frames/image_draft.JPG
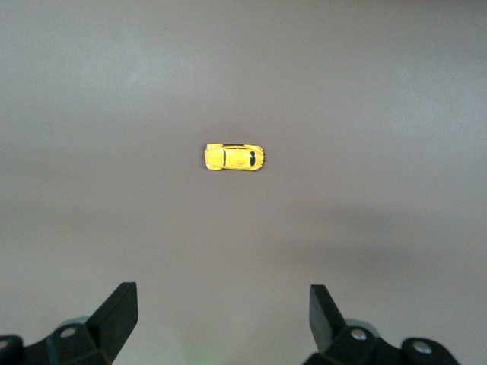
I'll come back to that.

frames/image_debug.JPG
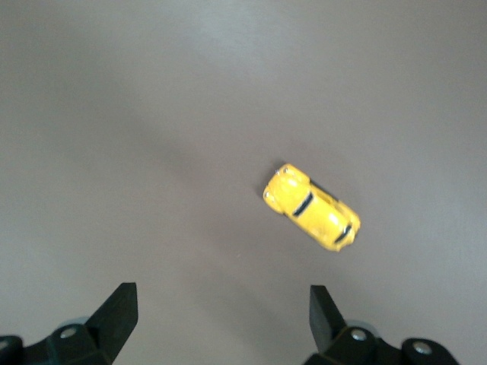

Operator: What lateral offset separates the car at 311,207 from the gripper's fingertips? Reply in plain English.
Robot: Something like 0.075 meters right.
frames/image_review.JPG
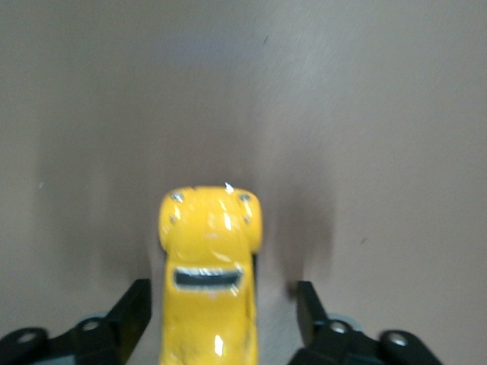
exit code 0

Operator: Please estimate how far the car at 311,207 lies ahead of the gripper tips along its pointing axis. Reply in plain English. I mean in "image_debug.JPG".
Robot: 0.120 meters along the approach axis.
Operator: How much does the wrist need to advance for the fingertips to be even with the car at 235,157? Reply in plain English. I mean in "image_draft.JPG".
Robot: 0.362 meters ahead.
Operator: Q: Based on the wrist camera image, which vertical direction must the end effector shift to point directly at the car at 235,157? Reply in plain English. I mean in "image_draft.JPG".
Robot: Should be up.
